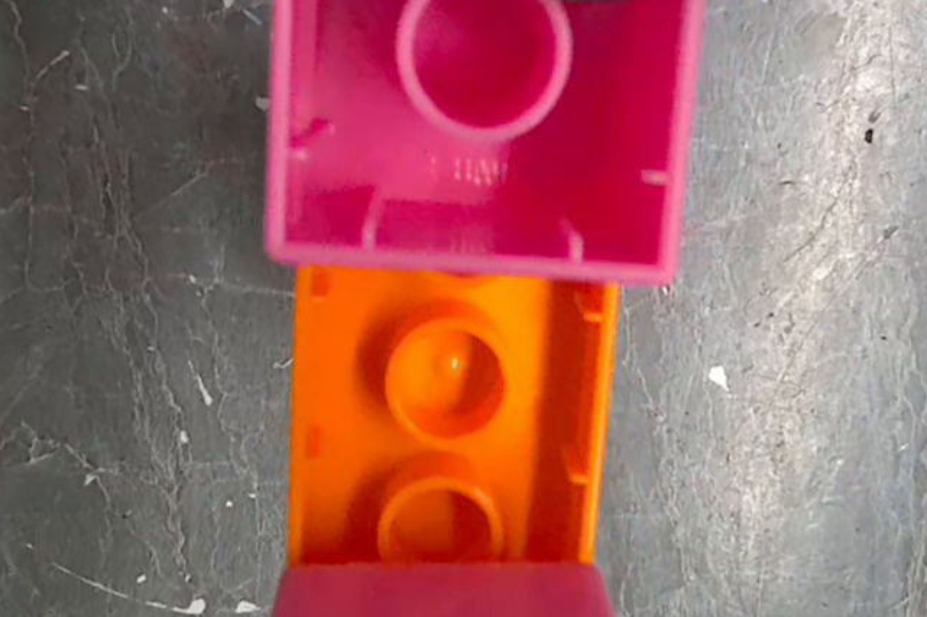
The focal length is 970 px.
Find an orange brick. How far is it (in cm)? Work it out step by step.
Pixel: (453, 376)
Edge pixels: (293, 414), (604, 429)
Size in pixels = √((604 - 293)² + (429 - 414)²) = 311 px
True size ≈ 3.0 cm
Depth = focal length × true size / size in pixels = 970 × 3.0 / 311 = 9.4 cm
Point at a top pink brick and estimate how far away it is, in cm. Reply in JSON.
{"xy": [482, 110], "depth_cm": 7.9}
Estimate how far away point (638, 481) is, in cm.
23.4
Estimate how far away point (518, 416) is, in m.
0.095
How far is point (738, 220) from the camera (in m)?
0.223
